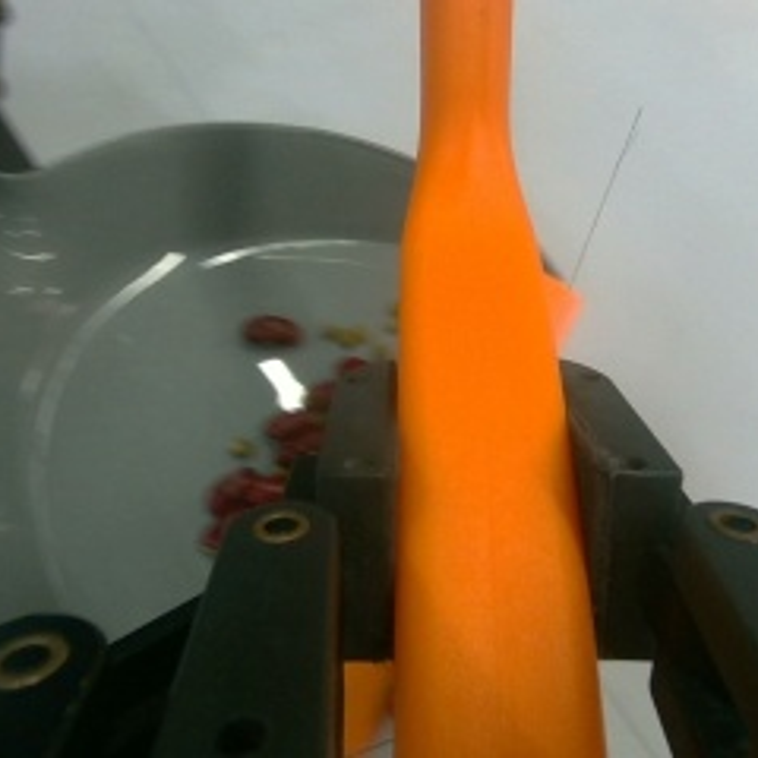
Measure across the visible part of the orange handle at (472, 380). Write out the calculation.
Physical size ≈ 2.2 cm
Endpoints: (398, 385), (562, 376)
Apparent size = √((562 - 398)² + (385 - 376)²) = 164 px
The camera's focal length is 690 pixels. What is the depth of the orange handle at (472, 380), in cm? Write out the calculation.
Depth = focal length × physical size / apparent size = 690 × 2.2 / 164 = 9.3 cm
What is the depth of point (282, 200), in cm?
22.9
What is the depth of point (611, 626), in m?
0.079
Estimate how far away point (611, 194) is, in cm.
25.5
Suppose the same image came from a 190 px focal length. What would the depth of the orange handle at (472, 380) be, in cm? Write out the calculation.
Depth = focal length × physical size / apparent size = 190 × 2.2 / 164 = 2.5 cm
